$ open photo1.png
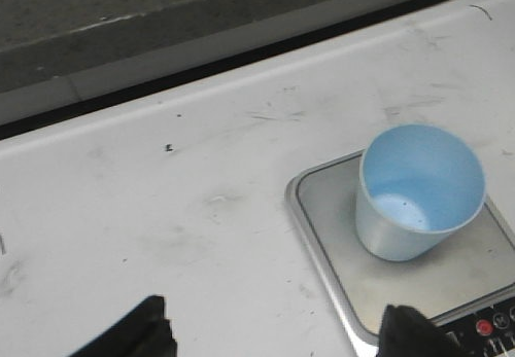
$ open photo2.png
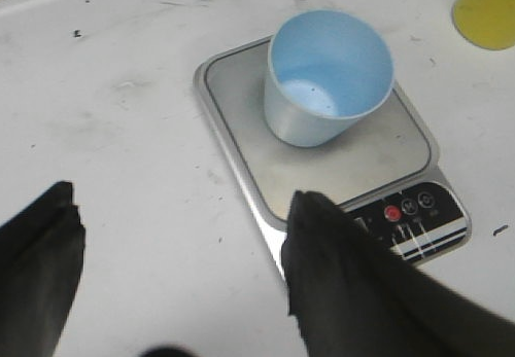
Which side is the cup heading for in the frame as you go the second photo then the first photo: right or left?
Right
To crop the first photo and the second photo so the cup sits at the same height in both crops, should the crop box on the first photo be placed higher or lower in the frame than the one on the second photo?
Lower
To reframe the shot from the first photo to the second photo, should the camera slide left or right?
Right
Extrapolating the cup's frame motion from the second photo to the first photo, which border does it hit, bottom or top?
Bottom
